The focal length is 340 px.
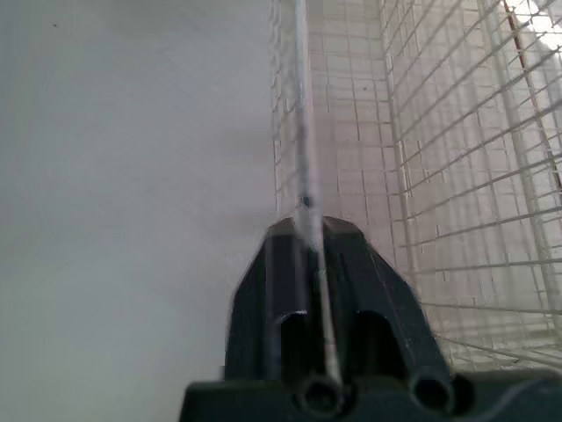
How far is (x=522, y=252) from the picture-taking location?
0.205 m

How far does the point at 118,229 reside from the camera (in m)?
0.178

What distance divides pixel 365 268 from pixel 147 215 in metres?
0.144

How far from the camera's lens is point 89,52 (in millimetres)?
194

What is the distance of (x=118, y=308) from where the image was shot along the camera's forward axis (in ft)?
0.559

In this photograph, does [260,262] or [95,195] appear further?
[95,195]

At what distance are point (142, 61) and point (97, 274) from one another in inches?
4.81

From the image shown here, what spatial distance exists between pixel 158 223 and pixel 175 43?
109 mm

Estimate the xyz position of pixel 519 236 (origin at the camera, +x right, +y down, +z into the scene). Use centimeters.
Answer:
(14.6, 1.6, 20.7)

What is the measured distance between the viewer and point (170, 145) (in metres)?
0.190

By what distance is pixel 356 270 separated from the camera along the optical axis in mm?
68

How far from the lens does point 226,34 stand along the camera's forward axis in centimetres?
20.8

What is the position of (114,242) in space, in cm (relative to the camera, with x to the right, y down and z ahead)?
(-8.6, 1.6, 17.6)

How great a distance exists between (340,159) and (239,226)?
2.80 inches

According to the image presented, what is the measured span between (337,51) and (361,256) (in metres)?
0.183

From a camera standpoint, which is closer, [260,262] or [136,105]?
[260,262]

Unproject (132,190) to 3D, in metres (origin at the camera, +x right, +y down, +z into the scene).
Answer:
(-0.080, -0.011, 0.183)

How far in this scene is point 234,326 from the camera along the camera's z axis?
2.53 inches

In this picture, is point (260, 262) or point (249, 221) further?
point (249, 221)

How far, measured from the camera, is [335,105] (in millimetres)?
208

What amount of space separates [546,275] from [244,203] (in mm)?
185
